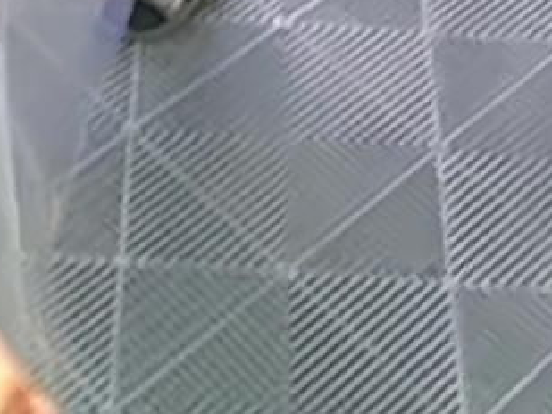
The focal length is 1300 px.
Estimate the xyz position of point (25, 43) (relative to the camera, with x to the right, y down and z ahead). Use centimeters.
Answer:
(-30.9, -20.2, 158.1)

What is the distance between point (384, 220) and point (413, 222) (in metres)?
0.04

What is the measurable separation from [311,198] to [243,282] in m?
0.14

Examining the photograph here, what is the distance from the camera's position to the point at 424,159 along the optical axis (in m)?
1.61

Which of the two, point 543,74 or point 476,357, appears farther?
point 543,74

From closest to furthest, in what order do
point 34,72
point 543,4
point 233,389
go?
point 233,389, point 34,72, point 543,4

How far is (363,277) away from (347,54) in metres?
0.33

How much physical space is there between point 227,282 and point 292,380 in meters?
0.14

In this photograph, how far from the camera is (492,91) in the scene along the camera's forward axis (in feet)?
5.51

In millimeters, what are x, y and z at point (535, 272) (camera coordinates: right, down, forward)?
(299, 75, 1563)

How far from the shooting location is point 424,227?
5.109 ft

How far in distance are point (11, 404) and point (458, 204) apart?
126.4cm

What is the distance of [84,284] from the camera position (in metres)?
1.46

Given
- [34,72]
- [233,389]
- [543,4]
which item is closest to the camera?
[233,389]

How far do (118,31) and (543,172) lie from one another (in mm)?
552

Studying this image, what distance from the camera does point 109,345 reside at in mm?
1422

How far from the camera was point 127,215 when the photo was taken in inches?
59.87

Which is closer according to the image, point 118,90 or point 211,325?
point 211,325

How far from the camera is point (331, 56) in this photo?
1.69m

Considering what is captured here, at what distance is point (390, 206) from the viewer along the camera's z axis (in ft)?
5.11

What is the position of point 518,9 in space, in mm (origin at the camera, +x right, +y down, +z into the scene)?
(322, -264, 1771)

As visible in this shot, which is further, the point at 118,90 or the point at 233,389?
the point at 118,90

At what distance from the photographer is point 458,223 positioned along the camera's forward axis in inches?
62.33
